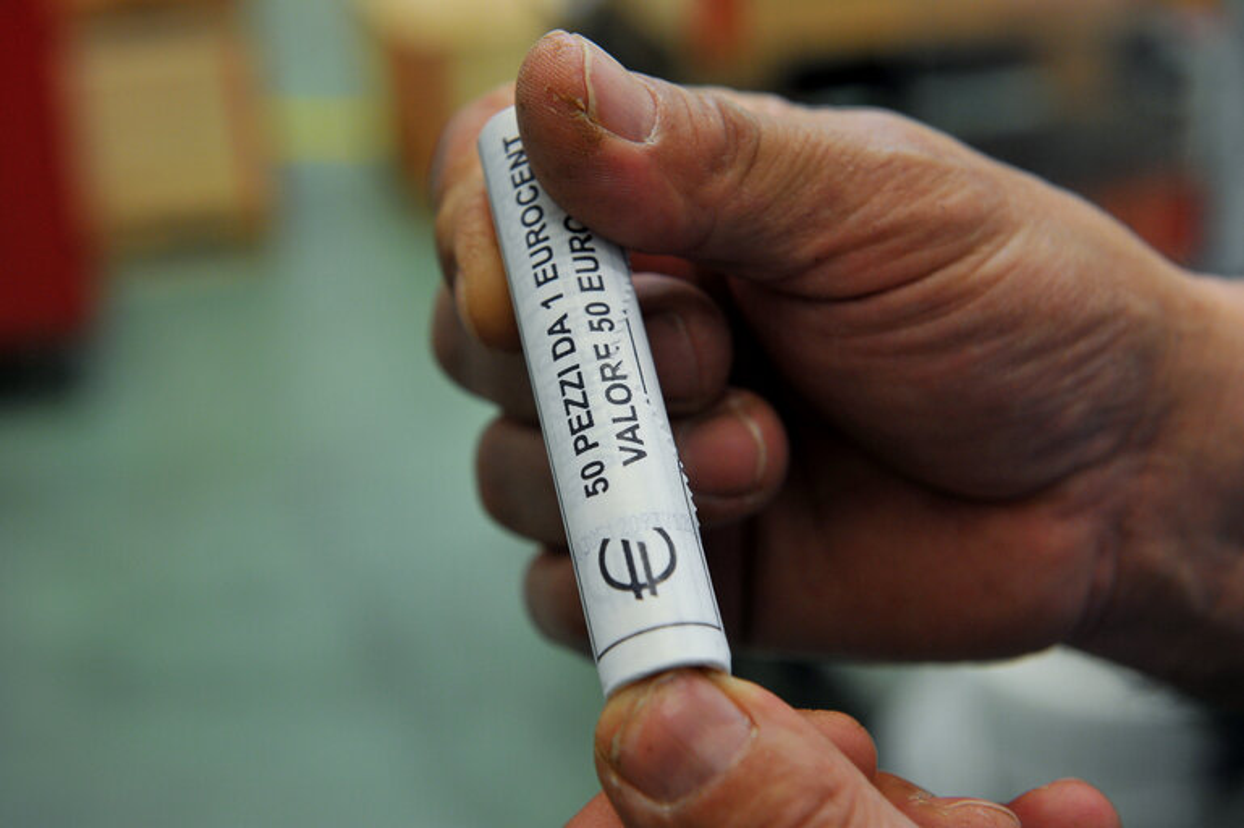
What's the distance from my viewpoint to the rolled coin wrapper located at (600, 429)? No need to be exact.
242 millimetres
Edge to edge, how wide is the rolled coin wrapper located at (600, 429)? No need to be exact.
16 millimetres
